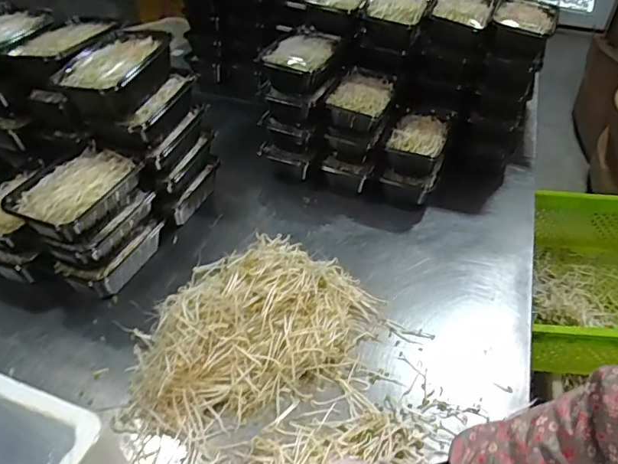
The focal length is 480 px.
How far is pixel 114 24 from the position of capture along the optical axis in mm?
835

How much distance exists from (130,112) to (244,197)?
0.305 meters

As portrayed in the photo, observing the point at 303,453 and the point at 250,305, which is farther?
the point at 250,305

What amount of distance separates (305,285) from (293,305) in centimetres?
4.0

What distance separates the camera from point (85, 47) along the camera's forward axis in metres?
0.767

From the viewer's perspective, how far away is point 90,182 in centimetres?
71.5

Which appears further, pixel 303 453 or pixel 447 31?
pixel 447 31

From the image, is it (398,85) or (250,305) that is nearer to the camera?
(250,305)

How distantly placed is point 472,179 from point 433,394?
23.03 inches

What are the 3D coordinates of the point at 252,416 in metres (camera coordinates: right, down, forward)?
(-0.074, 0.244, 0.646)

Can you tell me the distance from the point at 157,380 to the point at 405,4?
80.3cm

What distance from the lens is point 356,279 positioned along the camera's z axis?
825mm

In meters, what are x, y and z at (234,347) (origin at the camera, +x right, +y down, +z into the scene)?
(-0.098, 0.154, 0.653)

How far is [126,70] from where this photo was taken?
72.5 cm

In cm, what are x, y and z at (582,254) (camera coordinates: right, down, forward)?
(70.0, 5.8, 118.7)

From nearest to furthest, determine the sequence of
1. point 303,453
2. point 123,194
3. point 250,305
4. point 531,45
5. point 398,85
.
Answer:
point 303,453
point 250,305
point 123,194
point 531,45
point 398,85

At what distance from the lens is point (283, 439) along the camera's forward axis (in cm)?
62.0

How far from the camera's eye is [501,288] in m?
0.809

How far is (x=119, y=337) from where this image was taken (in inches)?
29.33

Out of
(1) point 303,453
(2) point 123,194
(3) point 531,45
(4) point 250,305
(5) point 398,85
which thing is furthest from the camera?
(5) point 398,85

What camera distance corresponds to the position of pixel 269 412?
65.4cm

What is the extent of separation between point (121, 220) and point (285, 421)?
15.50 inches

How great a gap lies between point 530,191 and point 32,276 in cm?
97.0
